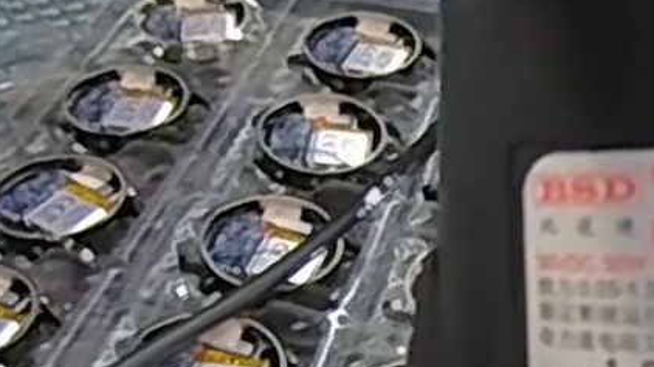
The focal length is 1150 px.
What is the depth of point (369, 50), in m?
0.443
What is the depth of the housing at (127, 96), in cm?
42.0
